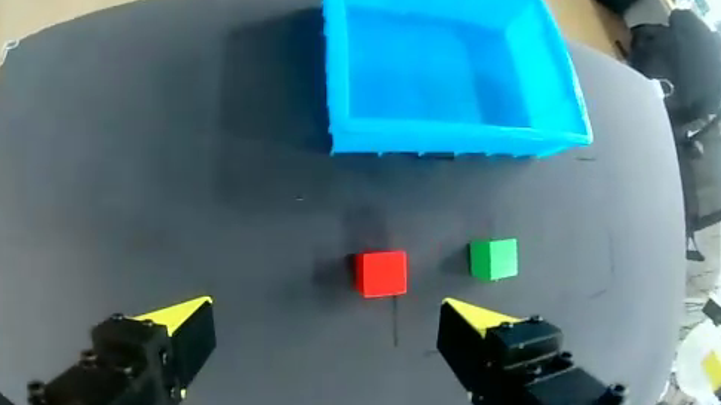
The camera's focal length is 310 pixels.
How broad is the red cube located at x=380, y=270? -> 3.3 cm or so.
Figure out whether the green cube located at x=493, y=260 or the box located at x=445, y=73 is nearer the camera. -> The green cube is nearer the lens.
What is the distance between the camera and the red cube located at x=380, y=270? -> I'd estimate 20.0 cm.
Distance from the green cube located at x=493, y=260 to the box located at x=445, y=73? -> ~17.1 cm
